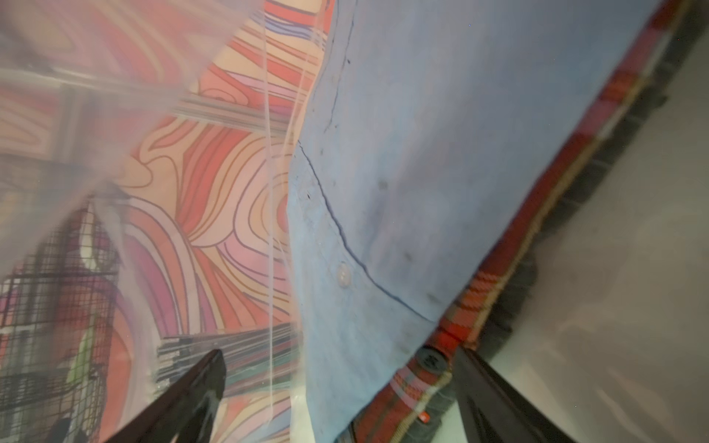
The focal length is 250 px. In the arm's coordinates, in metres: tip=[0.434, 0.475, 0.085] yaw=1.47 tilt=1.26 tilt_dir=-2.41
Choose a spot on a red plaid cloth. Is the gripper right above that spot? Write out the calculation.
Red plaid cloth: at (452, 329)
Spot straight below the gripper: (403, 355)
Error right in the image ~ 0.020 m
Error up in the image ~ 0.012 m
Image right, in the arm's axes = (cos(yaw), sin(yaw)) = (cos(1.47), sin(1.47)) = (0.101, 0.995)
Image up, in the arm's axes = (-sin(yaw), cos(yaw)) = (-0.995, 0.101)
Move = error right * image right + error up * image up = 0.020 * (0.101, 0.995) + 0.012 * (-0.995, 0.101) = (-0.010, 0.021) m
Target = tip + move = (0.434, 0.475) + (-0.010, 0.021) = (0.424, 0.496) m
Distance to move = sqrt((-0.010)**2 + 0.021**2) = 0.023 m
Lined up (within 0.02 m)? 0.023 >= 0.02, so no
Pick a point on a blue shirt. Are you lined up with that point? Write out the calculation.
Blue shirt: at (441, 153)
Spot straight below the gripper: (403, 355)
Error right in the image ~ 0.036 m
Error up in the image ~ 0.069 m
Image right, in the arm's axes = (cos(yaw), sin(yaw)) = (cos(1.47), sin(1.47)) = (0.101, 0.995)
Image up, in the arm's axes = (-sin(yaw), cos(yaw)) = (-0.995, 0.101)
Move = error right * image right + error up * image up = 0.036 * (0.101, 0.995) + 0.069 * (-0.995, 0.101) = (-0.065, 0.043) m
Target = tip + move = (0.434, 0.475) + (-0.065, 0.043) = (0.369, 0.518) m
Distance to move = sqrt((-0.065)**2 + 0.043**2) = 0.078 m
Lined up (within 0.02 m)? 0.078 >= 0.02, so no
